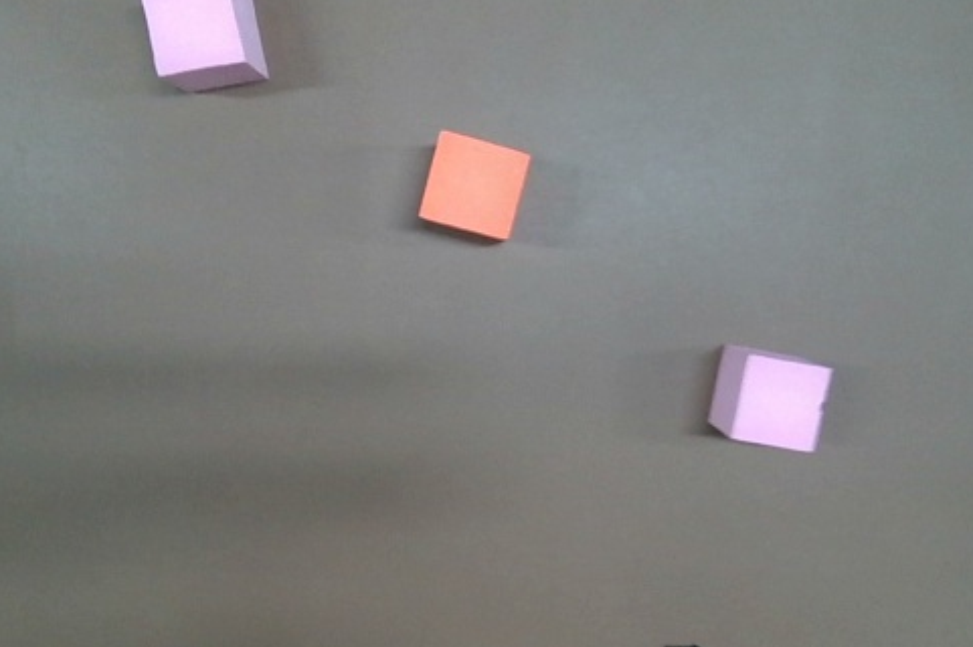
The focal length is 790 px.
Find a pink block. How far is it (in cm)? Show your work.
Pixel: (769, 397)
Edges: (714, 388), (822, 412)
Apparent size = √((822 - 714)² + (412 - 388)²) = 111 px
Actual size ≈ 7.8 cm
Distance from the camera = focal length · actual size / apparent size = 790 · 7.8 / 111 = 55.5 cm
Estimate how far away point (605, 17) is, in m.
0.564
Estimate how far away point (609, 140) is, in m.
0.577
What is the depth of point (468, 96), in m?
0.572
